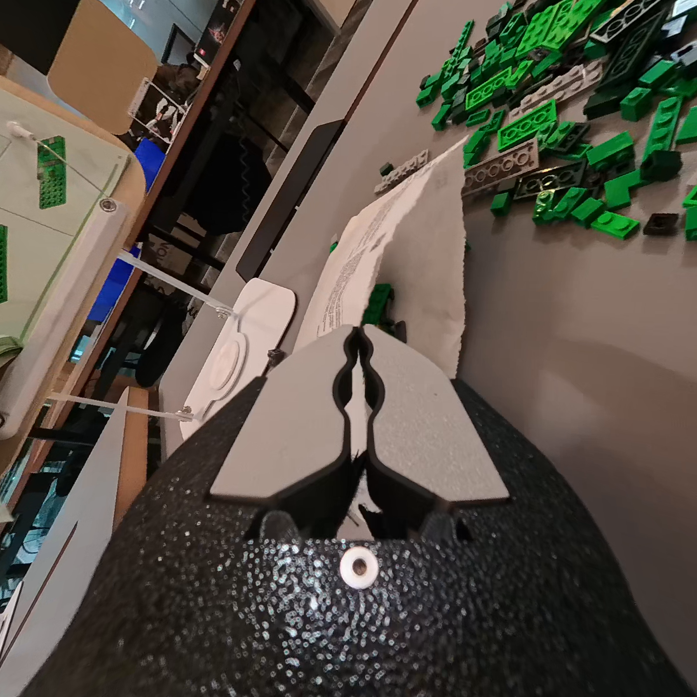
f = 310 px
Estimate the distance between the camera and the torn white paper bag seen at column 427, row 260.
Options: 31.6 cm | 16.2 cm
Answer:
16.2 cm
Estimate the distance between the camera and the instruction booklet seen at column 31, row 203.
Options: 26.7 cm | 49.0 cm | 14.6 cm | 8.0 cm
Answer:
26.7 cm
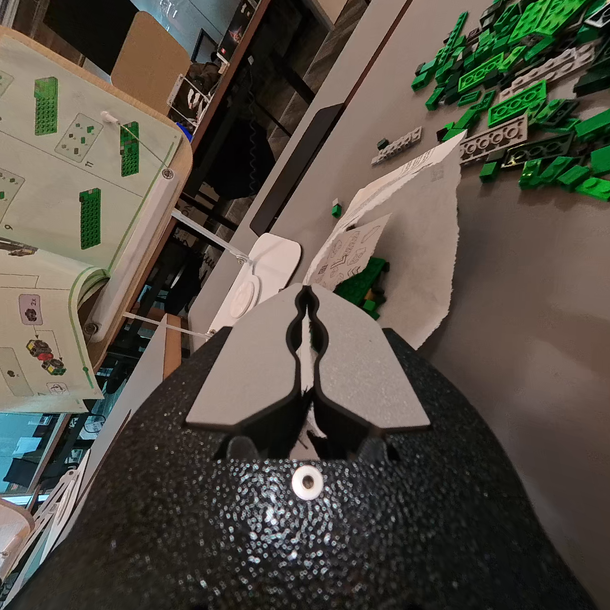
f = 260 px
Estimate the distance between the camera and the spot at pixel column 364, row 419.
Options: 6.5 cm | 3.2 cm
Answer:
6.5 cm
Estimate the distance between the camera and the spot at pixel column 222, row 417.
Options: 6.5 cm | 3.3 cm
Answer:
6.5 cm
